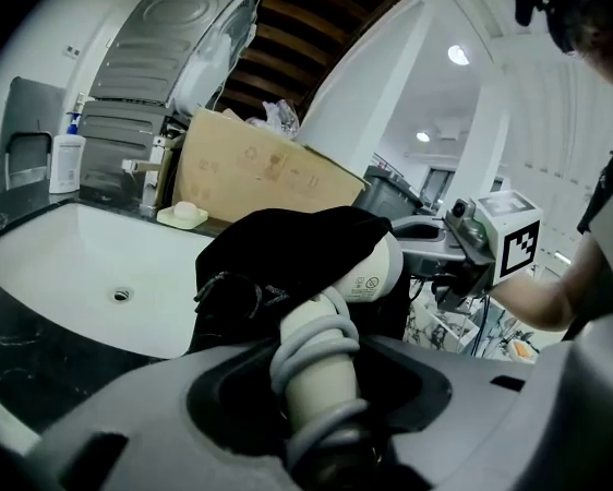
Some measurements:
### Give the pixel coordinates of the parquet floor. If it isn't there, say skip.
skip

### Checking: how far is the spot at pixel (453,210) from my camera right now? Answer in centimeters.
15.6 centimeters.

